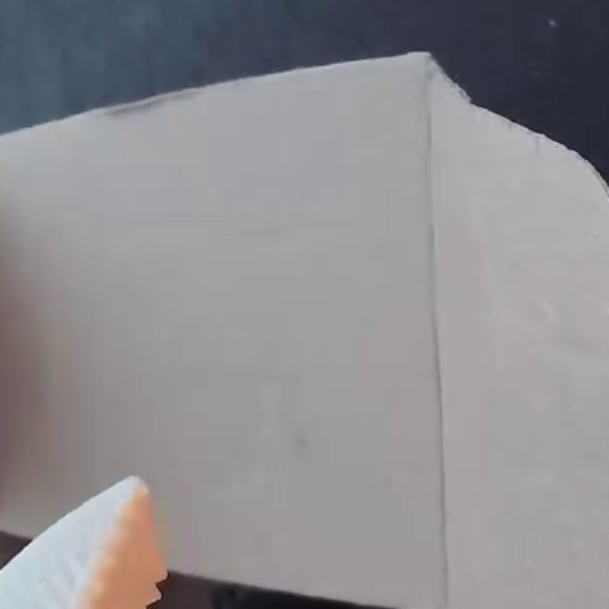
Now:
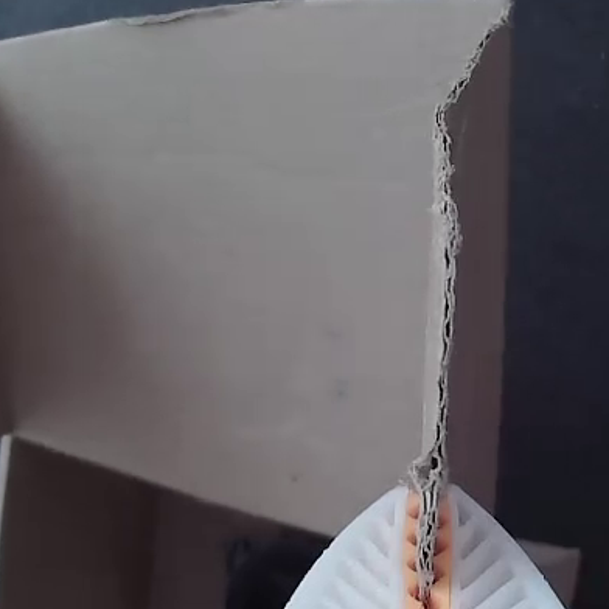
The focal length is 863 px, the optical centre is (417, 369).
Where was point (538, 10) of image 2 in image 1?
out of view
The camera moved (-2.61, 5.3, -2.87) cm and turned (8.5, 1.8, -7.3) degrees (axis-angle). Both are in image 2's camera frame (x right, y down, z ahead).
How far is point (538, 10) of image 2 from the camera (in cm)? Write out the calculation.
In image 1: out of view, so can't triangulate
Depth by eye ≈ 34.8 cm
